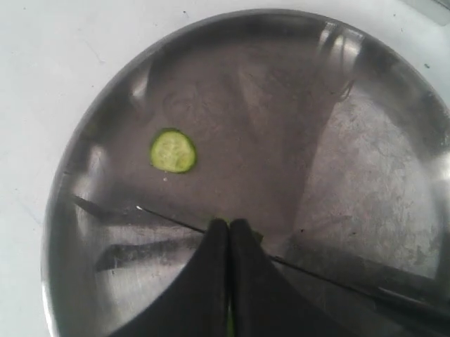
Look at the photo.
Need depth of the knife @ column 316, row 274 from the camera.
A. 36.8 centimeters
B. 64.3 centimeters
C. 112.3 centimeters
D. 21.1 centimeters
D. 21.1 centimeters
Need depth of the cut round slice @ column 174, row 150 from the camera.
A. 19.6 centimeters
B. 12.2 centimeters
A. 19.6 centimeters
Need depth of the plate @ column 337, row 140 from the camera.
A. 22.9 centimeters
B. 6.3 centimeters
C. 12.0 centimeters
A. 22.9 centimeters
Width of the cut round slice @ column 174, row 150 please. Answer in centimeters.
2.5 centimeters.
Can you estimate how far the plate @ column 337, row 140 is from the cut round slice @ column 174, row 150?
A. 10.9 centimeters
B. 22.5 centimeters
A. 10.9 centimeters
